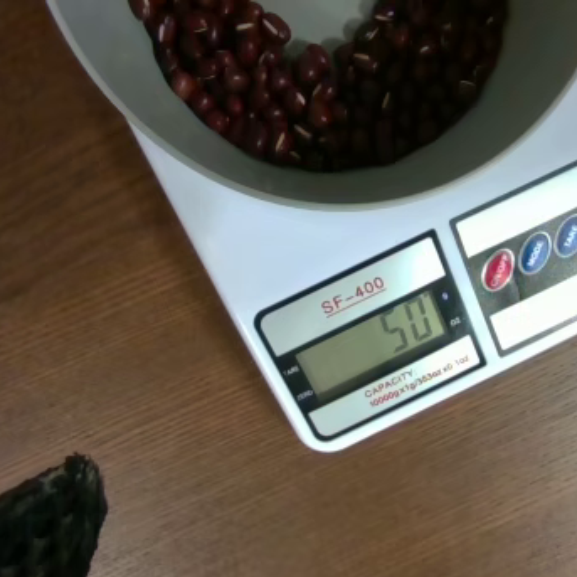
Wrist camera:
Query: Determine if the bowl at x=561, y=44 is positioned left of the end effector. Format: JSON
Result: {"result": false}
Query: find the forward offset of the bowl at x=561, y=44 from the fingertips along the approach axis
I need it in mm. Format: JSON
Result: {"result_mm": 82}
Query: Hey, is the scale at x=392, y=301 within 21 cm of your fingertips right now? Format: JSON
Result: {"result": true}
